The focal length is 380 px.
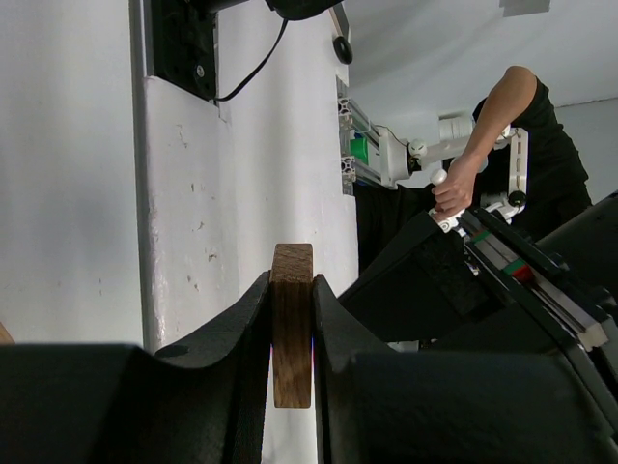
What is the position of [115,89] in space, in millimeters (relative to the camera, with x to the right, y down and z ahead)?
(-137, -103, 266)

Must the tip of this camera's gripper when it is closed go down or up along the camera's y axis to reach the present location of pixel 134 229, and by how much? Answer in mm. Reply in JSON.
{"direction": "up", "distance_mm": 21}

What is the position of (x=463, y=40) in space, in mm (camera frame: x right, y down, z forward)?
(526, -658, 1268)

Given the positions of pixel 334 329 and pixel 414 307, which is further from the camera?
pixel 414 307

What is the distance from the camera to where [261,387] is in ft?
0.360

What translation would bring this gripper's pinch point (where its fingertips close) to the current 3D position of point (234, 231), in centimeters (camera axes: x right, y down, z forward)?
(-7.2, -2.1, 25.4)

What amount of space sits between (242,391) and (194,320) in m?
0.262

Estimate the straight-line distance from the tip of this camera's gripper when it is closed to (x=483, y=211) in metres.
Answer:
0.085

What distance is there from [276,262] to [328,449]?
2.90 inches

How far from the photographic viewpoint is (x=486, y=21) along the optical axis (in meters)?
1.171

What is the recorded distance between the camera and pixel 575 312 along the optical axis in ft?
0.378

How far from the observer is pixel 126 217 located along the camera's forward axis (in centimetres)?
27.0

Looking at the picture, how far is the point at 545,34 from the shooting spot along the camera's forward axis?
4.123 ft

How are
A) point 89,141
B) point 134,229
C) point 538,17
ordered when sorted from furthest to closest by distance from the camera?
point 538,17
point 134,229
point 89,141

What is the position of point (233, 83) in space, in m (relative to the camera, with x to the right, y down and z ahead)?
(-0.084, -0.170, 0.424)

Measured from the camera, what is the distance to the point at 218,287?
14.15 inches

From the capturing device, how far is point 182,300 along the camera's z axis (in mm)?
313

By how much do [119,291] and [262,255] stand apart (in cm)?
21.8

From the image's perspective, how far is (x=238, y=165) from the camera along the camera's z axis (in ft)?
1.379

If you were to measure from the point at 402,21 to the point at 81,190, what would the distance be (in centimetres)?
118.0

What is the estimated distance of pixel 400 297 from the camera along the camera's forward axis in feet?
0.574

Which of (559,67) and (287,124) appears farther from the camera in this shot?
(559,67)

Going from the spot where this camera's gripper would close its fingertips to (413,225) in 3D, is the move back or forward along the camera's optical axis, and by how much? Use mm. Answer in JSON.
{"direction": "forward", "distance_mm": 30}

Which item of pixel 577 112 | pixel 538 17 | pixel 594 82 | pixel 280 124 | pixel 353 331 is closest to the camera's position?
pixel 353 331

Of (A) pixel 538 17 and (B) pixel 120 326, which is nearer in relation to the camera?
(B) pixel 120 326

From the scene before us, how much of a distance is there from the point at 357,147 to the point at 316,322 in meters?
0.782

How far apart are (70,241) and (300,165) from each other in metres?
0.387
